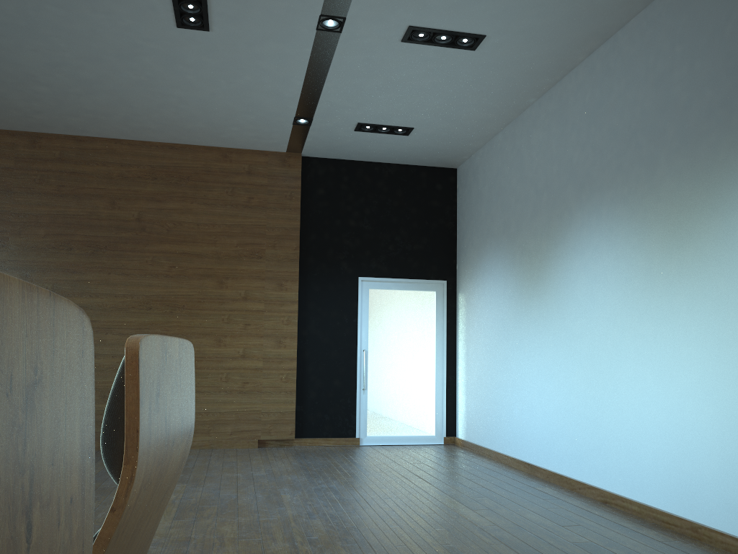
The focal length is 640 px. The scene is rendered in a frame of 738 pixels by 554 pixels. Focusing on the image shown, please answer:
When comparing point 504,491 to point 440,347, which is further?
point 440,347

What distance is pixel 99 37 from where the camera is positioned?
5291 millimetres

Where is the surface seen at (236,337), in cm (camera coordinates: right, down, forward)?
(-162, 39, 784)

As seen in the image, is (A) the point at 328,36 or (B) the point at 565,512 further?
(A) the point at 328,36

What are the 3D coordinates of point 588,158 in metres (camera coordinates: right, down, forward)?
(1.87, -1.26, 5.43)

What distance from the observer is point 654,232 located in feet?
14.9

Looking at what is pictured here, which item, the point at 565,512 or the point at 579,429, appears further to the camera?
the point at 579,429

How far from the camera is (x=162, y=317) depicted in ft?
25.2

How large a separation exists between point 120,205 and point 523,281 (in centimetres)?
481

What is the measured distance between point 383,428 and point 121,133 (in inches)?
190

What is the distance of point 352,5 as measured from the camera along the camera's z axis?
4748mm

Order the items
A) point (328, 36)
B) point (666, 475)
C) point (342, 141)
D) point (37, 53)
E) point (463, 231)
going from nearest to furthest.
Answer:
point (666, 475)
point (328, 36)
point (37, 53)
point (342, 141)
point (463, 231)

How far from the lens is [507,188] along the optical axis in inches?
278

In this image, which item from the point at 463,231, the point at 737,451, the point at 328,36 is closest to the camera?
the point at 737,451

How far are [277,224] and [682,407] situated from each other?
5.30 metres

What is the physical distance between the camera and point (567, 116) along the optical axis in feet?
19.0

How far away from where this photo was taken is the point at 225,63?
5708mm

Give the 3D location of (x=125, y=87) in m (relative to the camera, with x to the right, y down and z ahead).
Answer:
(-2.39, -2.14, 6.26)

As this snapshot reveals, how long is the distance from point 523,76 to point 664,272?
8.07 ft

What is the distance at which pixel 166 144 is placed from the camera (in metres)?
7.85

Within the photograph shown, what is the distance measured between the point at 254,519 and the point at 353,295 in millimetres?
4288

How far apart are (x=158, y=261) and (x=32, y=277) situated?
1414 mm

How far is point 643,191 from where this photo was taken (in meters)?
4.68
